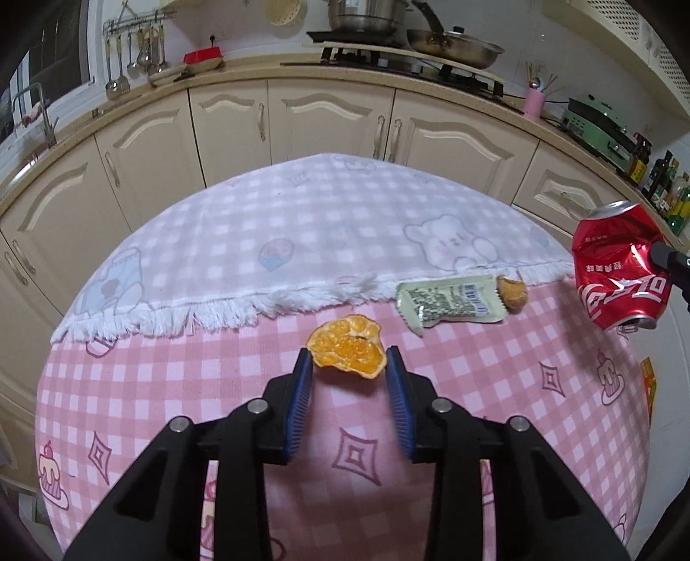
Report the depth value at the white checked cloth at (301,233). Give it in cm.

20.7 cm

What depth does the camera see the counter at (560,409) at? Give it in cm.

12.5 cm

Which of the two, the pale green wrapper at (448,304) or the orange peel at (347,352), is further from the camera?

the pale green wrapper

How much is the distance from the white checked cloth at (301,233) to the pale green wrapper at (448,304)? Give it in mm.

123 mm

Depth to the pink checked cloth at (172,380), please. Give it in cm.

12.4 cm

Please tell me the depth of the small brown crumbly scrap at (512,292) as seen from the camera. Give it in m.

0.169 m

